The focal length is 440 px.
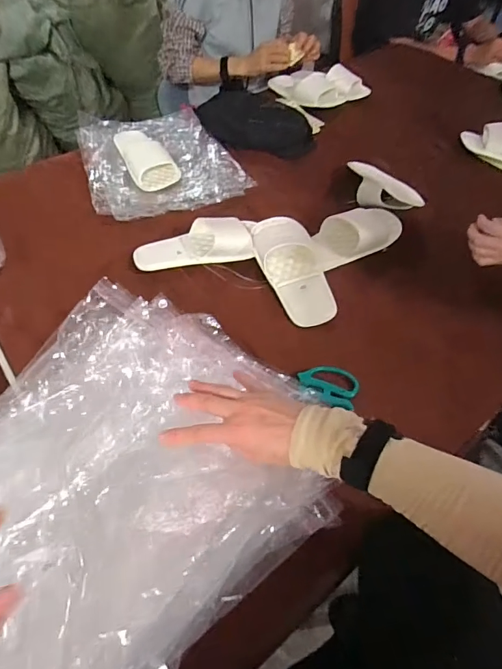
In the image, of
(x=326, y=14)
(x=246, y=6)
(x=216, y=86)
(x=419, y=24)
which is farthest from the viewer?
(x=326, y=14)

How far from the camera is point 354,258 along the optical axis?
762 millimetres

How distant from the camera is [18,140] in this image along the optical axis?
1872 mm

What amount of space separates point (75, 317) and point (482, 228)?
0.65 m

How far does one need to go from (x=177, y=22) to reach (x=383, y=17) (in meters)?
1.02

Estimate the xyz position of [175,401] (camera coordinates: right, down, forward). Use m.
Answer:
(-0.084, 0.074, 0.484)

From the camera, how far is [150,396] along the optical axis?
1.703 feet

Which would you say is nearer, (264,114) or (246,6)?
(264,114)

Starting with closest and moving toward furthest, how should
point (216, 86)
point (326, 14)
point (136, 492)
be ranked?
point (136, 492)
point (216, 86)
point (326, 14)

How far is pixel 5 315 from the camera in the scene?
0.67m

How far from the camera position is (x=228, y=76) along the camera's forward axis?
3.875 feet

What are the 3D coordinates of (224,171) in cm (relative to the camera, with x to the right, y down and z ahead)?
(-5.7, -34.5, 91.9)

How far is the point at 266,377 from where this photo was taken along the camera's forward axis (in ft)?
1.91

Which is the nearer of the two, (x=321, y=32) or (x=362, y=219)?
(x=362, y=219)

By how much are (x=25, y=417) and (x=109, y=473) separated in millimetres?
108

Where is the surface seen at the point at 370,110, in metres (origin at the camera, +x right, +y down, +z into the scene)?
(0.312, -0.584, 1.131)

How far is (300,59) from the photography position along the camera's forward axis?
1182 mm

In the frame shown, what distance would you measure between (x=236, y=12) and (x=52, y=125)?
3.793 feet

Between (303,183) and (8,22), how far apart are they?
5.590 ft

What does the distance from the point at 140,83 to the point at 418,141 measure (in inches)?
60.36

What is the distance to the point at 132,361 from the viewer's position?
1.703ft

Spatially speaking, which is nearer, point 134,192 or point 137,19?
point 134,192

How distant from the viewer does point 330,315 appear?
26.63 inches
